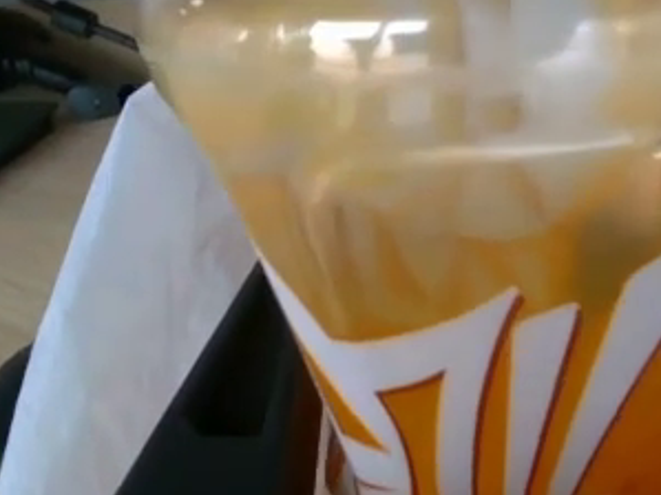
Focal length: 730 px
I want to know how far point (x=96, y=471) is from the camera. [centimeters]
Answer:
approx. 12.7 cm
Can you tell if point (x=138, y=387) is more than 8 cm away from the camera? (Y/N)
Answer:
Y
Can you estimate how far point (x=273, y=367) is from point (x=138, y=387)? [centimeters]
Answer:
approx. 5.3 cm
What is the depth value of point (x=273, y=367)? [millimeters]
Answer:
approx. 96 mm
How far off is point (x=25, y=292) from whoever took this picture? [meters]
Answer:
approx. 0.344 m
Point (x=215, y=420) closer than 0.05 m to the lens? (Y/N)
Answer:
N
